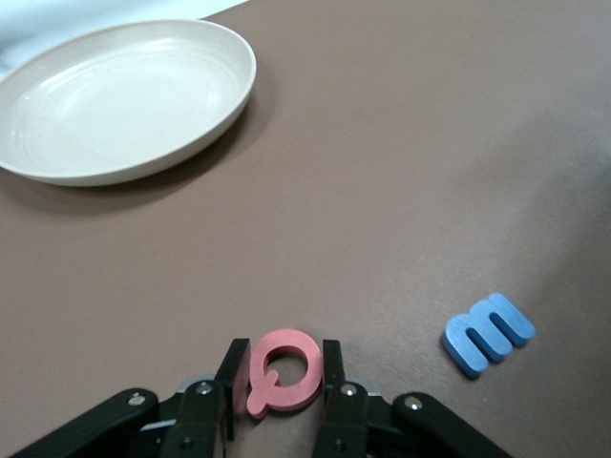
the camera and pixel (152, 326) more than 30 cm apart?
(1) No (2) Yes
1
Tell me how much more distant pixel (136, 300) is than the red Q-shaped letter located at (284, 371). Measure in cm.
2.8 cm
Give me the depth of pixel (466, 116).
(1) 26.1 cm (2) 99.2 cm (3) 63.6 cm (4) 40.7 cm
1
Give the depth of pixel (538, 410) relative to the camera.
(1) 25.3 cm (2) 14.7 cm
2
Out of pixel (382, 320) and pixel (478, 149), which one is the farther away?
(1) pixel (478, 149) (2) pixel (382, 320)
1
